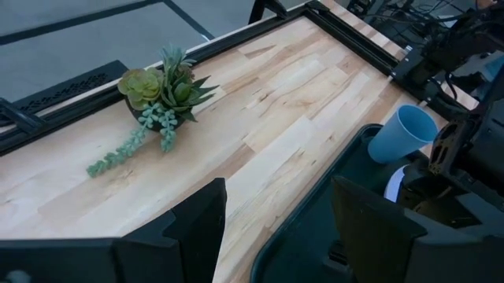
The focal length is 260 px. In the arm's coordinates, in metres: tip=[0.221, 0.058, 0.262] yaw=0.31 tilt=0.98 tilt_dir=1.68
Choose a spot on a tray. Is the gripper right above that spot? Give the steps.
Tray: pixel (291, 259)
Spot straight below the gripper: (200, 275)
Offset right in the image ≈ 0.127 m
Offset up in the image ≈ 0.026 m
Image right, in the arm's axes = (cos(yaw), sin(yaw)) = (cos(0.31), sin(0.31)) = (0.952, 0.305)
Image up, in the arm's axes = (-sin(yaw), cos(yaw)) = (-0.305, 0.952)
Move = offset right · image right + offset up · image up = 0.127 · (0.952, 0.305) + 0.026 · (-0.305, 0.952) = (0.113, 0.063) m
Goal = tip + move = (0.221, 0.058) + (0.113, 0.063) = (0.334, 0.121) m
Distance to move = √(0.113² + 0.063²) = 0.129 m
Lined up (within 0.02 m)? 0.129 ≥ 0.02, so no
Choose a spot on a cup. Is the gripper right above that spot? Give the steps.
Cup: pixel (410, 137)
Spot straight below the gripper: (200, 275)
Offset right in the image ≈ 0.312 m
Offset up in the image ≈ 0.206 m
Image right, in the arm's axes = (cos(yaw), sin(yaw)) = (cos(0.31), sin(0.31)) = (0.952, 0.305)
Image up, in the arm's axes = (-sin(yaw), cos(yaw)) = (-0.305, 0.952)
Move = offset right · image right + offset up · image up = 0.312 · (0.952, 0.305) + 0.206 · (-0.305, 0.952) = (0.234, 0.291) m
Goal = tip + move = (0.221, 0.058) + (0.234, 0.291) = (0.455, 0.349) m
Distance to move = √(0.234² + 0.291²) = 0.373 m
Lined up (within 0.02 m)? 0.373 ≥ 0.02, so no
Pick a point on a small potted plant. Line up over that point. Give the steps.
Small potted plant: pixel (163, 93)
Spot straight below the gripper: (200, 275)
Offset right in the image ≈ -0.090 m
Offset up in the image ≈ 0.218 m
Image right, in the arm's axes = (cos(yaw), sin(yaw)) = (cos(0.31), sin(0.31)) = (0.952, 0.305)
Image up, in the arm's axes = (-sin(yaw), cos(yaw)) = (-0.305, 0.952)
Move = offset right · image right + offset up · image up = -0.090 · (0.952, 0.305) + 0.218 · (-0.305, 0.952) = (-0.152, 0.180) m
Goal = tip + move = (0.221, 0.058) + (-0.152, 0.180) = (0.069, 0.238) m
Distance to move = √((-0.152)² + 0.180²) = 0.236 m
Lined up before moving (within 0.02 m)? 0.236 ≥ 0.02, so no
